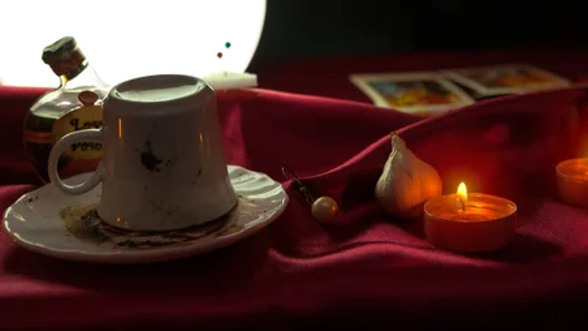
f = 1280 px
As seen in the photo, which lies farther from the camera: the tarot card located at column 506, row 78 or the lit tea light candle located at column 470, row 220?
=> the tarot card
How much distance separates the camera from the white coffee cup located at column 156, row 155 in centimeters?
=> 54.8 cm
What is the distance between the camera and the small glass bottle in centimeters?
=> 61.3 cm
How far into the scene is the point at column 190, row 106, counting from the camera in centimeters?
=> 55.1 cm
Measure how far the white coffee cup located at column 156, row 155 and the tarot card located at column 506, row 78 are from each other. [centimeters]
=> 32.0 cm
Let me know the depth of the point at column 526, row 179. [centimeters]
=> 65.1 cm
